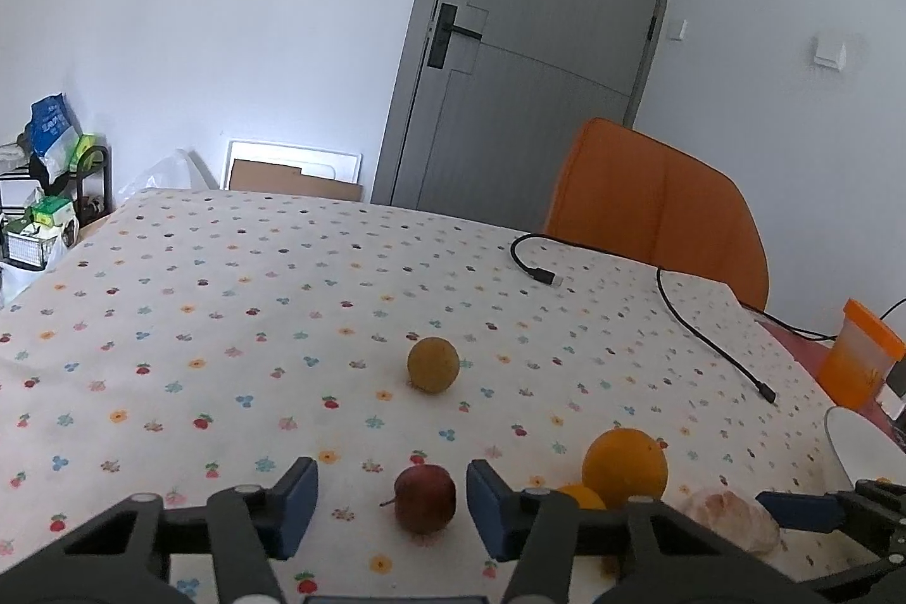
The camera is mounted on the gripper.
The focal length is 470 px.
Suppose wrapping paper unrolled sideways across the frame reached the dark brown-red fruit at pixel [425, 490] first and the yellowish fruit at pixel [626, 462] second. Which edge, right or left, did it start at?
Left
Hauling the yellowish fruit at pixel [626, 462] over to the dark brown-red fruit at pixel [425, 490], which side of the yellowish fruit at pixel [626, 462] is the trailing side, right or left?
Right
